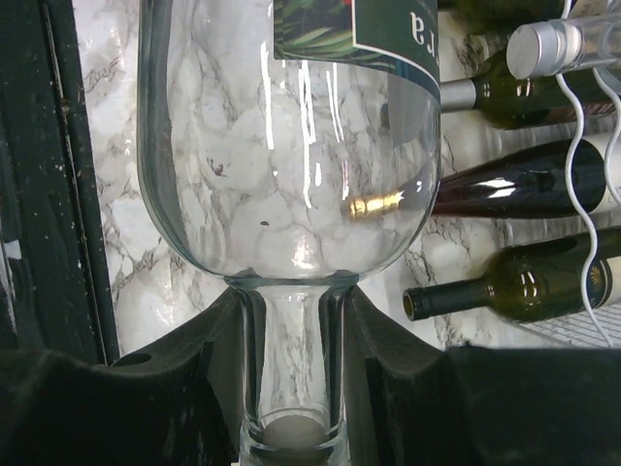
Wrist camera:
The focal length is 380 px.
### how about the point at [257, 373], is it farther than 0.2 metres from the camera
No

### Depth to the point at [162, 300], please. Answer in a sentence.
From where the picture was taken, the point at [162, 300] is about 0.35 metres away.

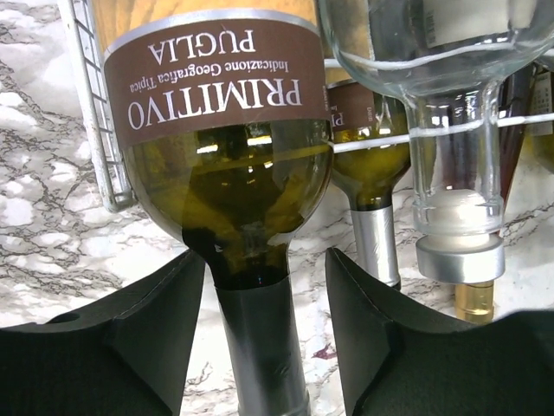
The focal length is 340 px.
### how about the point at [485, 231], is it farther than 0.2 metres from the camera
No

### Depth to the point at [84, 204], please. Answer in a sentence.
From where the picture was taken, the point at [84, 204] is about 0.26 metres away.

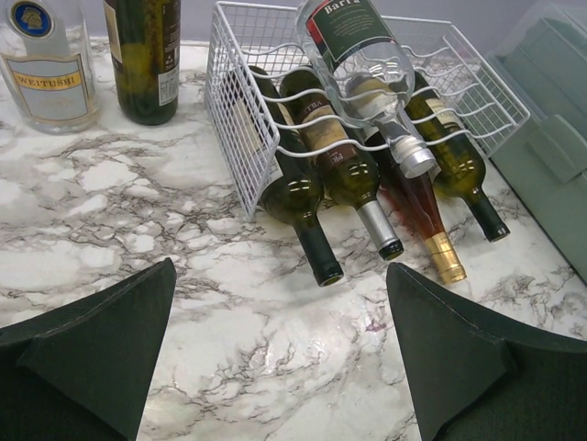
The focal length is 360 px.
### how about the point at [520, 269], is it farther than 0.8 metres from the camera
No

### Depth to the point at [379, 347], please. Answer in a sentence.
From where the picture was taken, the point at [379, 347] is about 0.40 metres away.

